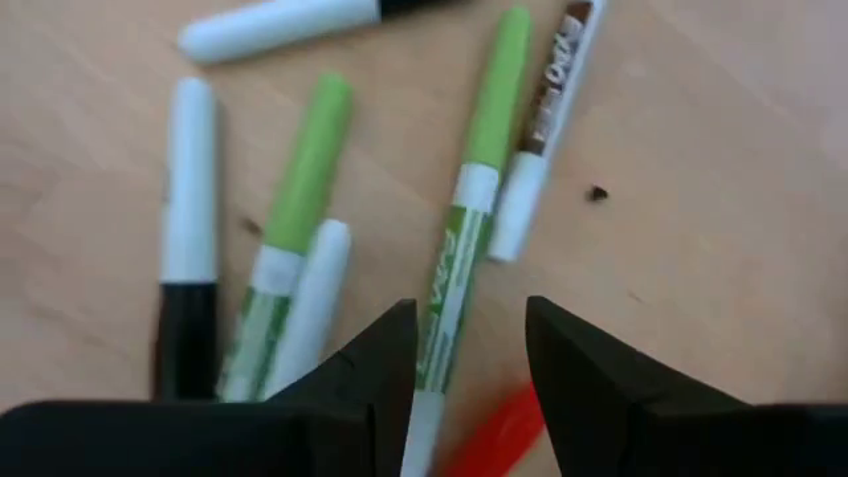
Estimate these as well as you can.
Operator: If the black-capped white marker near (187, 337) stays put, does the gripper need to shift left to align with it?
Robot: Yep
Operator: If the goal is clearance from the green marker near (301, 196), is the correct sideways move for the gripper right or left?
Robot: Right
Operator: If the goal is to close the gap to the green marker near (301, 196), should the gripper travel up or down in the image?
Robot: Up
